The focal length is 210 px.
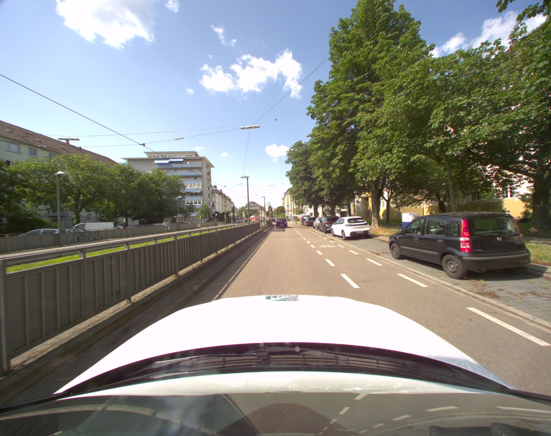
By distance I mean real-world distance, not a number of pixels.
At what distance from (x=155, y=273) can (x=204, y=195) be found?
7128 cm

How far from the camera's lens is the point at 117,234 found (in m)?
17.3

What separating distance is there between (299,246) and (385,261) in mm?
4780

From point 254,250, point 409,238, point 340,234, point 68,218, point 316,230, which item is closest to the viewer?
point 409,238

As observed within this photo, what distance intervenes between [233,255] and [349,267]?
170 inches

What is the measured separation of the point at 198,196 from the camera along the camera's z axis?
68243mm

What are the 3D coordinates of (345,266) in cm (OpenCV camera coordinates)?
(203, 150, 629)

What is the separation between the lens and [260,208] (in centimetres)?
2319

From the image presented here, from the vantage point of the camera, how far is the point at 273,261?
7358 millimetres

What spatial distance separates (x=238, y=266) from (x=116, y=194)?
3305 centimetres

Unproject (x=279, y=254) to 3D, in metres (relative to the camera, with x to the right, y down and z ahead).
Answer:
(-0.01, 1.55, 8.53)

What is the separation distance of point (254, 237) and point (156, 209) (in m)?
36.4

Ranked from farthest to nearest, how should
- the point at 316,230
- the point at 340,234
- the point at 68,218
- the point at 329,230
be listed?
the point at 68,218 → the point at 316,230 → the point at 329,230 → the point at 340,234

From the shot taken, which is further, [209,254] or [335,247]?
[335,247]

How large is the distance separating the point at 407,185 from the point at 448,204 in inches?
688

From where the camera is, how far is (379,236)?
13436 mm

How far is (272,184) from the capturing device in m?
44.4

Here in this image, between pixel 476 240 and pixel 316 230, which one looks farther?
pixel 316 230

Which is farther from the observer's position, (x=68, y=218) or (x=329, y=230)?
(x=68, y=218)

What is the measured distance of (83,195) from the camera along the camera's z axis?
26099 millimetres

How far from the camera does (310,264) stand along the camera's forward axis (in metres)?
6.74

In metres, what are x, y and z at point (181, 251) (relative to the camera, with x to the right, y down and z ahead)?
(-2.30, 0.80, 4.87)

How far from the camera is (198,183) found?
68250mm
